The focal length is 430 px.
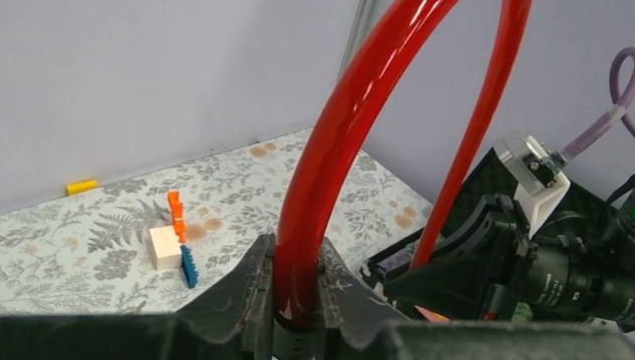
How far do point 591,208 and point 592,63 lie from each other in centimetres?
24.0

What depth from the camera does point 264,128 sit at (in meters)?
1.013

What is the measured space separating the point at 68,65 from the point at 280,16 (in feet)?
1.327

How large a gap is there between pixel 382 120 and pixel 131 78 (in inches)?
23.38

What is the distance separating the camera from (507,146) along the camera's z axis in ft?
1.083

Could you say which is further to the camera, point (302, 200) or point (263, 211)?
point (263, 211)

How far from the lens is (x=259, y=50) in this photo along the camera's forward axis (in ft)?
2.834

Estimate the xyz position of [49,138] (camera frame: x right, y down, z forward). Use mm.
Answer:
(-432, -68, 668)

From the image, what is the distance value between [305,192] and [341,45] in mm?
984

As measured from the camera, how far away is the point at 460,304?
0.360 m

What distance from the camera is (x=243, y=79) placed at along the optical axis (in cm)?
88.1

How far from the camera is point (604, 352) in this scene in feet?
0.109

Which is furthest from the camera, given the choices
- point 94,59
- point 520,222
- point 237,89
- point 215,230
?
point 237,89

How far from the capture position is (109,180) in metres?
0.795

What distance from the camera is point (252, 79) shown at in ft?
2.948

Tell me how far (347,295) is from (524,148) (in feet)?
0.886

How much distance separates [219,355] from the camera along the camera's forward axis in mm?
45

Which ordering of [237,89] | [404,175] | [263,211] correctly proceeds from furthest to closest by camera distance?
[404,175]
[237,89]
[263,211]

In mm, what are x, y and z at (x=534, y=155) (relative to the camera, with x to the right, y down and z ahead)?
(152, -17, 307)

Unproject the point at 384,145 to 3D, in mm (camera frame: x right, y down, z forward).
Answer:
(165, -87, 1084)

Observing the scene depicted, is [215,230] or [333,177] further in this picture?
[215,230]

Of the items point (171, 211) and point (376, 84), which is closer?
point (376, 84)

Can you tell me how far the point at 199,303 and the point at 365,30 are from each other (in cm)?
100.6
